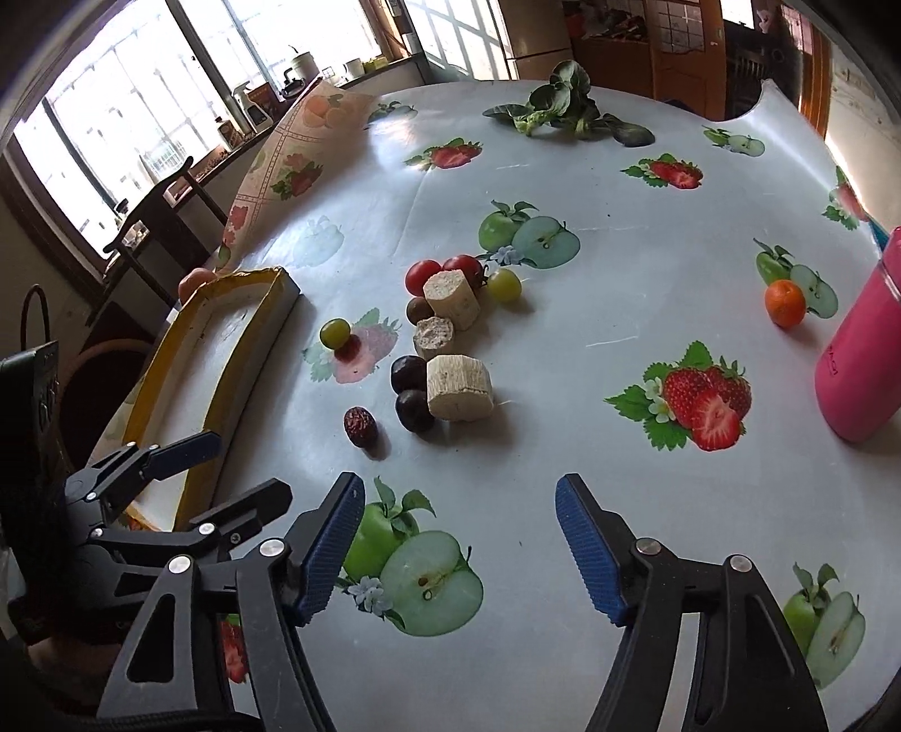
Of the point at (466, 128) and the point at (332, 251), the point at (466, 128) is higher.
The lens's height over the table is 0.18 m.
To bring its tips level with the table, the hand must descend 0.06 m.
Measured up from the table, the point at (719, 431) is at 0.00 m.
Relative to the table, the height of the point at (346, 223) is 0.03 m.
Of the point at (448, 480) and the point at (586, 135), the point at (586, 135) is higher.
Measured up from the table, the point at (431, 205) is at 0.03 m.
